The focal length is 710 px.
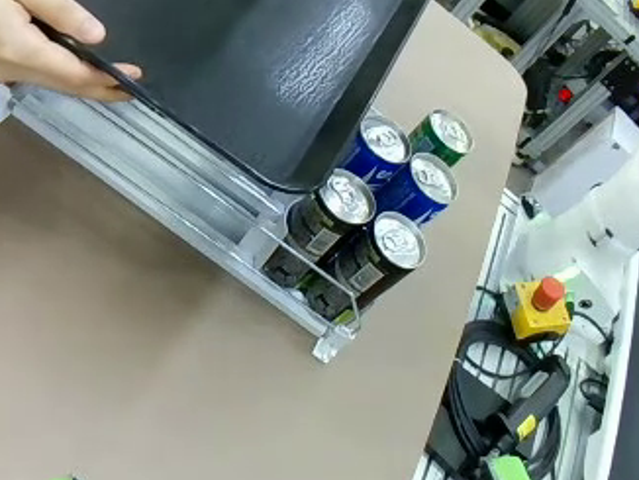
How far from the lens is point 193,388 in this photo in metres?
0.545

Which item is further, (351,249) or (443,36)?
(443,36)

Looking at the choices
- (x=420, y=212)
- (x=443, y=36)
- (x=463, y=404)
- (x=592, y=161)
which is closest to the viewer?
(x=420, y=212)

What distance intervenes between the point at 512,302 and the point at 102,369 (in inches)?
25.51

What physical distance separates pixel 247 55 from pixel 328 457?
0.335 meters

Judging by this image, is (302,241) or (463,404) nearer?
(302,241)

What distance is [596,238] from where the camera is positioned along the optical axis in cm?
97.8

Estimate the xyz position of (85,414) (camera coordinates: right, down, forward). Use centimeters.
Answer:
(-17.0, 12.7, 48.8)

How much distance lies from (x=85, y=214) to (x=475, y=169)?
20.68 inches

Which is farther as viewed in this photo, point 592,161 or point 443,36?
point 592,161

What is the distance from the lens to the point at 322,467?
22.49 inches

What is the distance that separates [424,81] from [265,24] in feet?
1.397

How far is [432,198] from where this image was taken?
23.29 inches

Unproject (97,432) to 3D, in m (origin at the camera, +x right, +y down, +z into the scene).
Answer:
(-0.161, 0.140, 0.486)

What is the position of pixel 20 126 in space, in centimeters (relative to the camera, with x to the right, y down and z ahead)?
(-26.1, -10.4, 58.3)

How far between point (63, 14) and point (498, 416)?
0.707m

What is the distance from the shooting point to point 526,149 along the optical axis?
263.2cm

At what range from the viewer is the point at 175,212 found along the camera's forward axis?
24.13 inches

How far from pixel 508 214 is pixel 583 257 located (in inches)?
7.13

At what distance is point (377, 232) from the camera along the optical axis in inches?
21.96

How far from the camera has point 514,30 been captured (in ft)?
9.029

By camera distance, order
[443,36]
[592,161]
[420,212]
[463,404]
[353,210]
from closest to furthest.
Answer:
[353,210] < [420,212] < [463,404] < [443,36] < [592,161]

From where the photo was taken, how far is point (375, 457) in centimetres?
60.4
